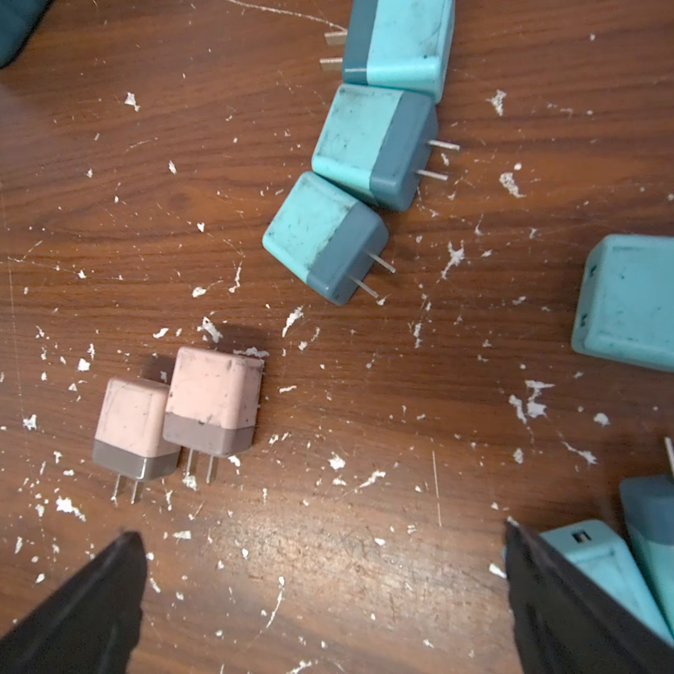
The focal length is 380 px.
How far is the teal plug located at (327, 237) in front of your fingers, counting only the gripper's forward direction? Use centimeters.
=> About 10.8cm.
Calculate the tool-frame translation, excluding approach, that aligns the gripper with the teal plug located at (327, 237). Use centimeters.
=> 0.7cm right and 5.0cm up.
